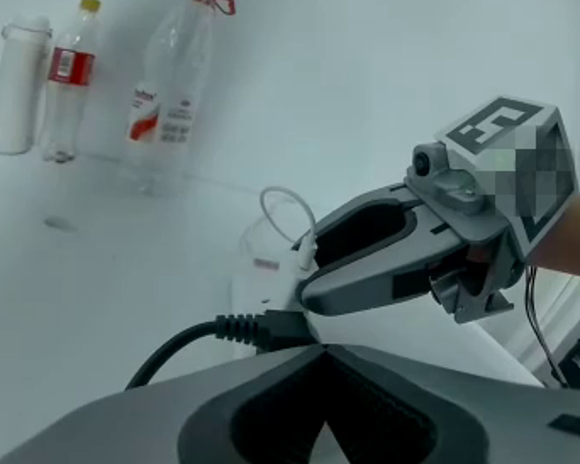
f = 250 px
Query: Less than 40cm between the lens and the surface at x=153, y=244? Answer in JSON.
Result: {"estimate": true}
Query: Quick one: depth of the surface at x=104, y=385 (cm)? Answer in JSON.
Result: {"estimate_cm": 12.8}
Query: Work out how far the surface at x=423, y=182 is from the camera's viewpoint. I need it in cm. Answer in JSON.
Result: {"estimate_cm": 16.9}
